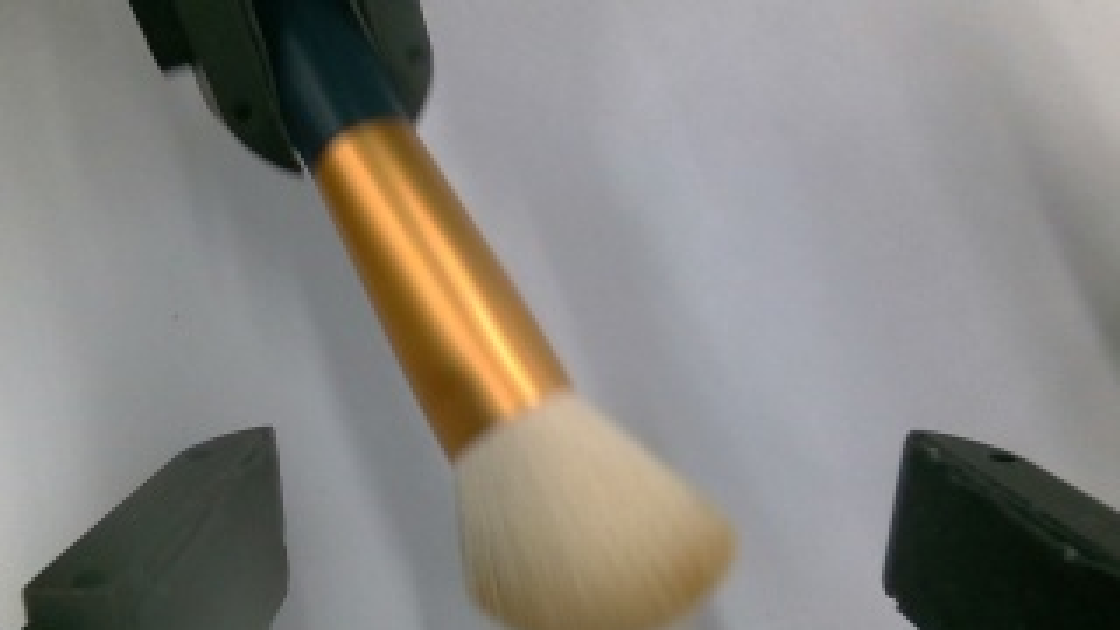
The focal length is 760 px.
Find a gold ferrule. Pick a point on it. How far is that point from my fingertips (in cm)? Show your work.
Where the fingertips would meet: at (576, 463), depth: about 11.2 cm
Gold ferrule: at (474, 351), depth: about 10.0 cm
Ahead = object depth - fingertip depth = 10.0 - 11.2 = -1.2 cm
Right of the fingertips: about -1.4 cm
Down from the fingertips: about -1.5 cm
Straight-line distance = sqrt(ahead^2 + right^2 + down^2) = sqrt((-1.2)^2 + (-1.4)^2 + (-1.5)^2) = 2.4 cm
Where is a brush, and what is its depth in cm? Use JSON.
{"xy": [596, 544], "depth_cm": 9.1}
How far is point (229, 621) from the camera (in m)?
0.081
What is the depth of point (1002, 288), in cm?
17.2
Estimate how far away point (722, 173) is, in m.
0.179
